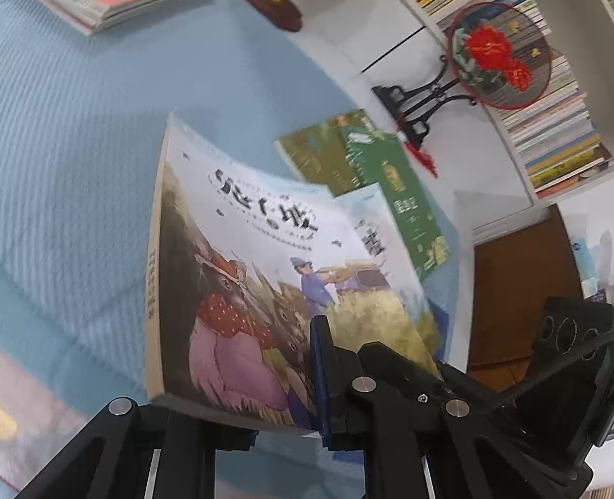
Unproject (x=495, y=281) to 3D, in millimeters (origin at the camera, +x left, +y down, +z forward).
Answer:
(-436, 74, 609)

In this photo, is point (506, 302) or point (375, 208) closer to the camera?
point (375, 208)

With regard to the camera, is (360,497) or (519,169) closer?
(360,497)

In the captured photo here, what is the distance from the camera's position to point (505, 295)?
0.56m

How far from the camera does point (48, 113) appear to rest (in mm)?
145

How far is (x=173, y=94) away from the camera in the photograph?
224 mm

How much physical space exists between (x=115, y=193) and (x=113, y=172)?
0.02 metres

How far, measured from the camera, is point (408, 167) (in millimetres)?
458

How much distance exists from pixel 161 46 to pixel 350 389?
0.32 metres

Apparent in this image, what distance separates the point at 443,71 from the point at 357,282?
0.51 m

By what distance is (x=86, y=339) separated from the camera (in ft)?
0.45

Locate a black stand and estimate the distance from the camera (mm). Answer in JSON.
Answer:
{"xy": [426, 100], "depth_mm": 505}

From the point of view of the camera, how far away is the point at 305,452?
0.21 metres

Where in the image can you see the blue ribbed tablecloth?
(20,153)

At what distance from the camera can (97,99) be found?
17.5 centimetres

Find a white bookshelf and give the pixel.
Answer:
(600, 39)

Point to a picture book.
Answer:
(272, 282)

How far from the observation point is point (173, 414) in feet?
0.20

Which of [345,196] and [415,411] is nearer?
[415,411]

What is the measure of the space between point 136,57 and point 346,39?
0.45 m

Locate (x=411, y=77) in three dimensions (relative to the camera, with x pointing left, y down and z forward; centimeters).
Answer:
(-21.3, -34.0, 51.3)
